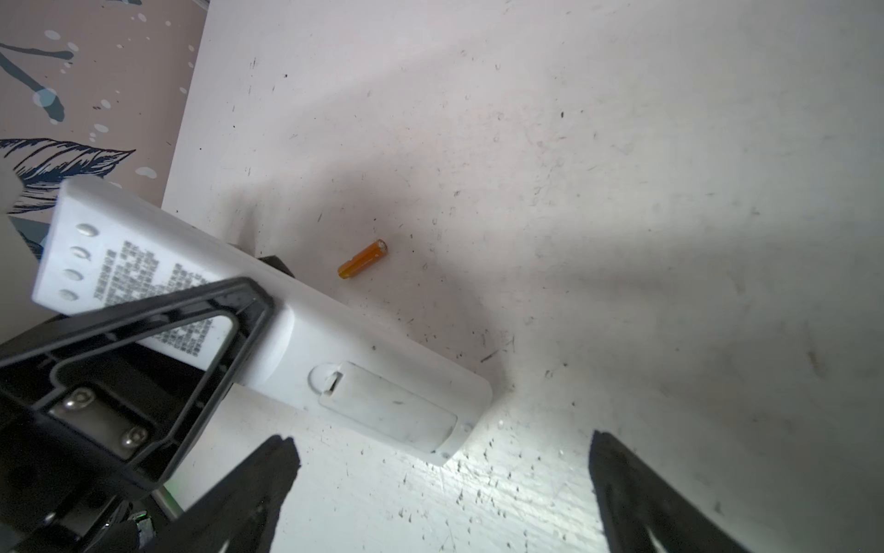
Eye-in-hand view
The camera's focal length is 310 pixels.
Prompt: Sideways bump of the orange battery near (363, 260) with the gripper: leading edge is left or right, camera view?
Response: Left.

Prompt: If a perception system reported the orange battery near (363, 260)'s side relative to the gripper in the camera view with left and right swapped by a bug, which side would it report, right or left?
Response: Right.

